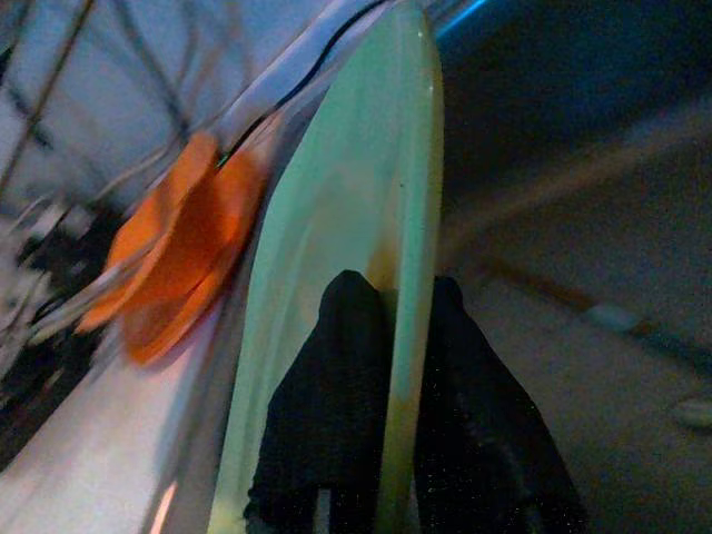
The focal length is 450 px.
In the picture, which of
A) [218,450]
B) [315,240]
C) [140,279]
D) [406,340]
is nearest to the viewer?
[406,340]

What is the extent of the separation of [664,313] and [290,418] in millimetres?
308

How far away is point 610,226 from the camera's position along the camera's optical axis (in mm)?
334

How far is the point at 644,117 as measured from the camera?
0.313 metres

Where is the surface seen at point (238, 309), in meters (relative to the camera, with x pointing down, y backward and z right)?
(0.035, -0.307, -0.077)

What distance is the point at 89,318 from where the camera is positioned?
1.248ft

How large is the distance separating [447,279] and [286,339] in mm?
111

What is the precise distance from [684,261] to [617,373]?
3.39 inches

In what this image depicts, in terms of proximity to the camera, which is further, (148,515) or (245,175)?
(245,175)

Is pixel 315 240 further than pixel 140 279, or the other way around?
pixel 140 279

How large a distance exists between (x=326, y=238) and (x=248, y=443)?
106mm

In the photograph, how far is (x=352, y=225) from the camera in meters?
0.138

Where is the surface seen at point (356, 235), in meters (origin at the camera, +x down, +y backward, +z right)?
(-0.007, -0.134, 0.002)

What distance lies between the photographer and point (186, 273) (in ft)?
1.148

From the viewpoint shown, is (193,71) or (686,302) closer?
(686,302)

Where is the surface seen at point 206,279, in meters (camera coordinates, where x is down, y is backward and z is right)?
(0.017, -0.364, -0.118)

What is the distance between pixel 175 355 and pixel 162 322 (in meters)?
0.054

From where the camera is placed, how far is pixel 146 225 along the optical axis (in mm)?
454

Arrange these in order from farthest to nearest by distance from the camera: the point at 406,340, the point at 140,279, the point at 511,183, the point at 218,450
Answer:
the point at 511,183
the point at 140,279
the point at 218,450
the point at 406,340

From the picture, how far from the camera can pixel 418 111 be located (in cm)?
7.1

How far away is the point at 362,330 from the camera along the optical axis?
0.072 metres

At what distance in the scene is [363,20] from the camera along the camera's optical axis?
385mm

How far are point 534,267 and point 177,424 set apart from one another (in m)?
0.294
